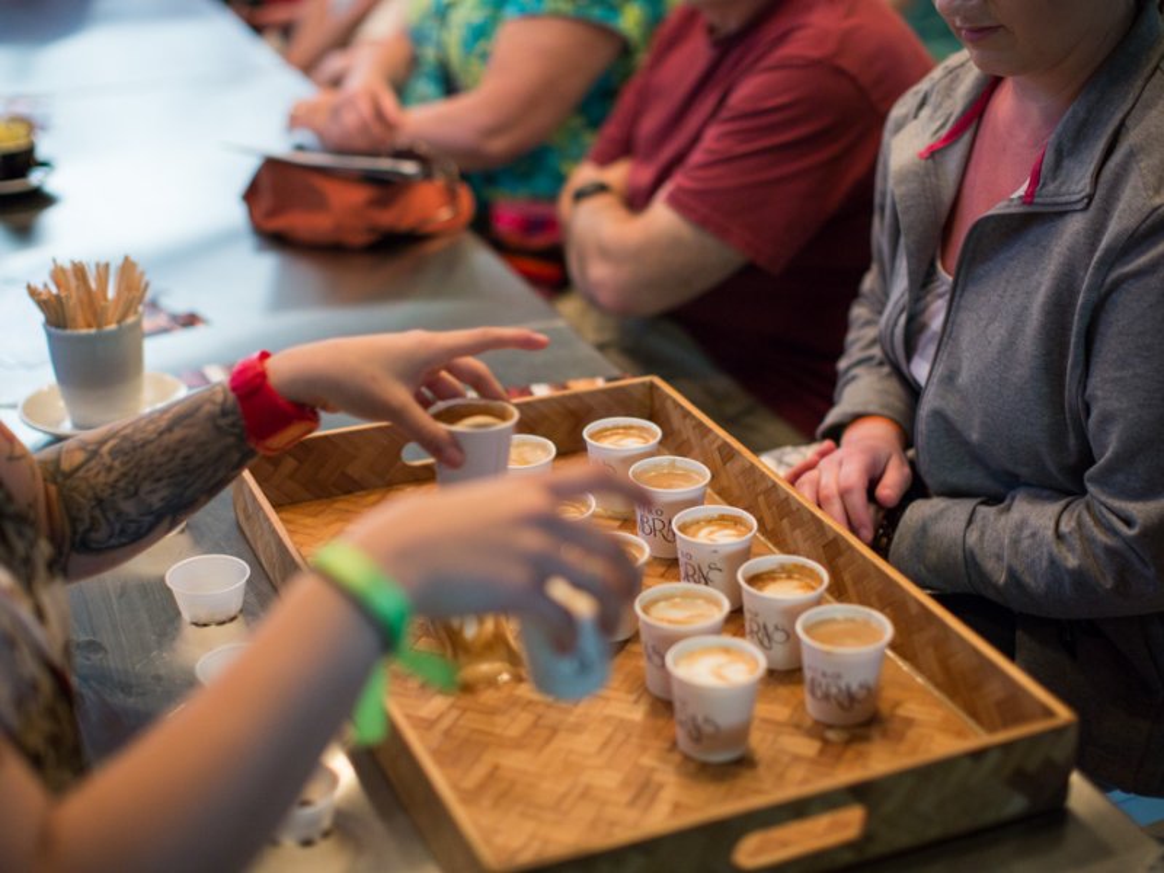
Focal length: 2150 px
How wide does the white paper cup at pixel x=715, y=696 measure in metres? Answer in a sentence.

The white paper cup at pixel x=715, y=696 has a width of 0.05 metres.

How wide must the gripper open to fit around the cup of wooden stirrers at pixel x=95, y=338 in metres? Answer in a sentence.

The real width of the cup of wooden stirrers at pixel x=95, y=338 is roughly 0.07 metres.

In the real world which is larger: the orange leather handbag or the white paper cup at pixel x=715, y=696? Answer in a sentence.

In the comparison of the orange leather handbag and the white paper cup at pixel x=715, y=696, the larger is the orange leather handbag.

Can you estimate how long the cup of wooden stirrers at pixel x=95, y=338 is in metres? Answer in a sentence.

Tip to tip, the cup of wooden stirrers at pixel x=95, y=338 measures about 0.12 metres.

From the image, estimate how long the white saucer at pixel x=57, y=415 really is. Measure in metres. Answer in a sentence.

The real-world length of the white saucer at pixel x=57, y=415 comes to approximately 0.13 metres.

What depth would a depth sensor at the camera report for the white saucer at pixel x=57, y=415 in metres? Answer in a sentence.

The white saucer at pixel x=57, y=415 is at a depth of 1.72 metres.

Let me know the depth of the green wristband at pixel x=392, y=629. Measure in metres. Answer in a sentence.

The camera's distance to the green wristband at pixel x=392, y=629 comes out to 1.14 metres.

